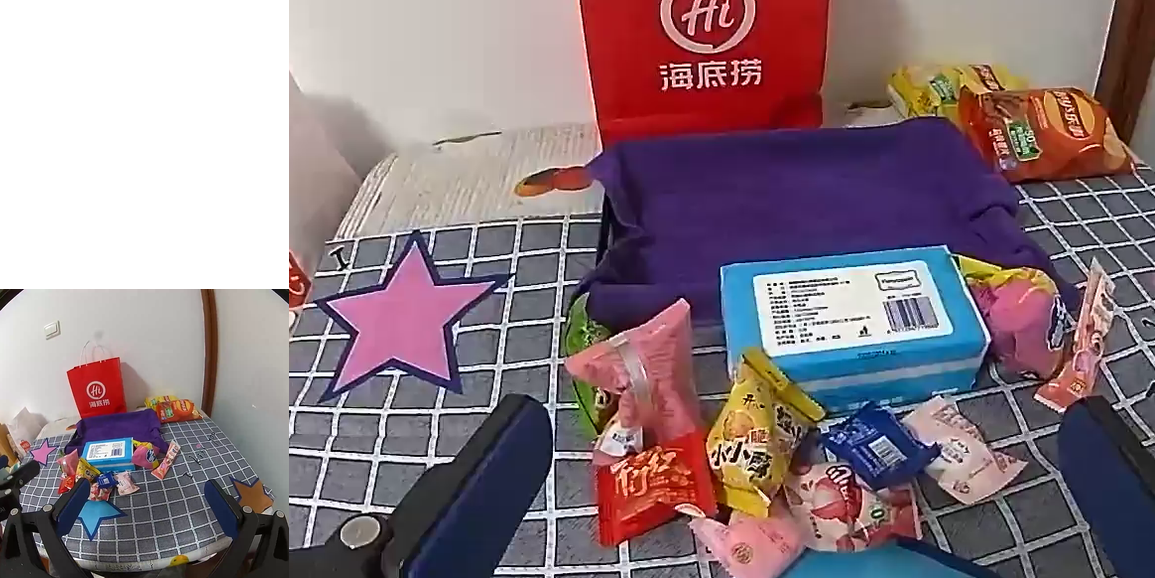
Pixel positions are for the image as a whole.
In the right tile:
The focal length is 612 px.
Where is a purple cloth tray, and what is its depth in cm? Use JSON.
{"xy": [798, 202], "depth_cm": 54.6}
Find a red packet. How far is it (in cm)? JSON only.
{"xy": [649, 491], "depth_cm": 29.6}
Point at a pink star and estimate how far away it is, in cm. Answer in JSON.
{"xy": [407, 317], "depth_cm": 40.8}
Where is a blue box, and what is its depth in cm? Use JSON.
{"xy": [853, 326], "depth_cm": 35.8}
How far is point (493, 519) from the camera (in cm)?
7.4
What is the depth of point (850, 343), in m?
0.348
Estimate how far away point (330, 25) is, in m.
0.507
